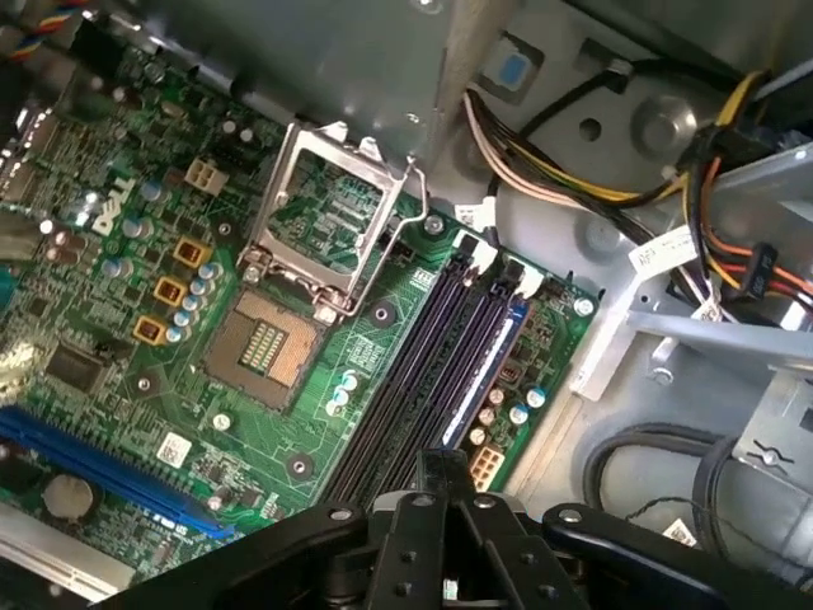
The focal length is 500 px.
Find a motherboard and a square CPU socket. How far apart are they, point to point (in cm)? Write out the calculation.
Motherboard: pixel (244, 327), depth: about 21.1 cm
Square CPU socket: pixel (263, 348), depth: about 21.3 cm
Gap across the image: about 1.2 cm
Depth gap = 21.3 - 21.1 = 0.2 cm
Total distance = sqrt(gap across the image^2 + depth gap^2) = sqrt(1.2^2 + 0.2^2) = 1.2 cm
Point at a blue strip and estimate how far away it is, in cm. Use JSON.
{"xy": [80, 458], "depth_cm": 20.6}
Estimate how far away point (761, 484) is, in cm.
22.9
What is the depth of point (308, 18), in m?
0.115
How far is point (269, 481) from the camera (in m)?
0.217
